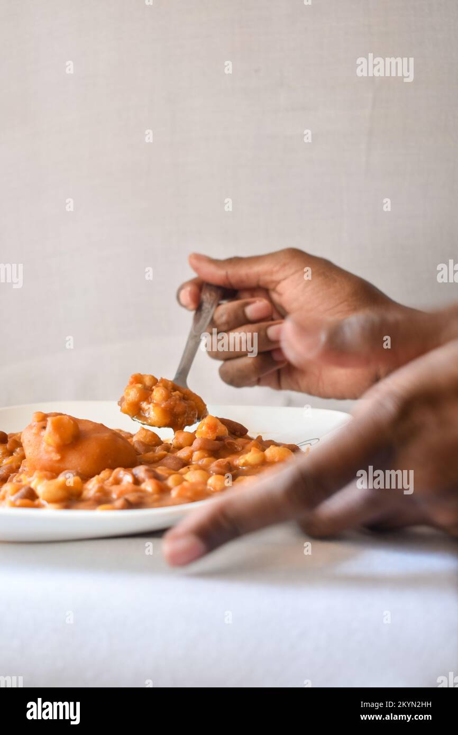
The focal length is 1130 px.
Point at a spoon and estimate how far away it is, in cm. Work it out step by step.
Location: (194, 336)
Endpoints: (150, 425), (218, 286)
Apparent size = sqrt((218 - 150)^2 + (425 - 286)^2) = 155 px
True size ≈ 11.5 cm
Depth = focal length * true size / apparent size = 1130 * 11.5 / 155 = 83.8 cm
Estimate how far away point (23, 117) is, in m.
1.007
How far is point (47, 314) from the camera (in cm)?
104.1
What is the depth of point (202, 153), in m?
1.002
